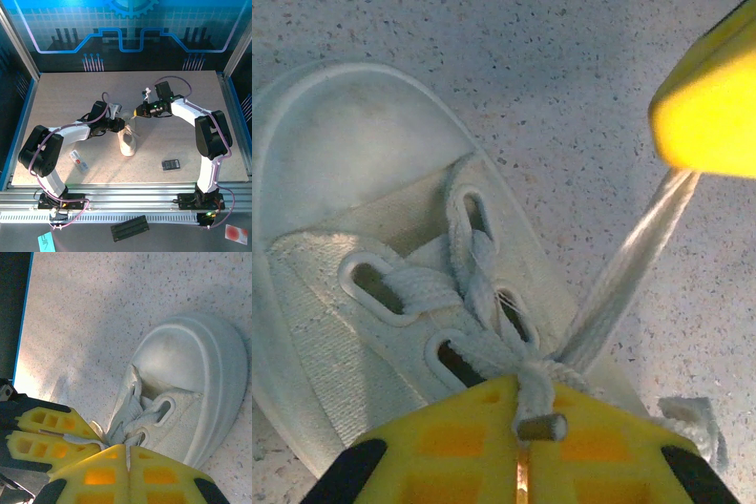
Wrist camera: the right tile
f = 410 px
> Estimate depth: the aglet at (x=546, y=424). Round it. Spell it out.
Six centimetres.
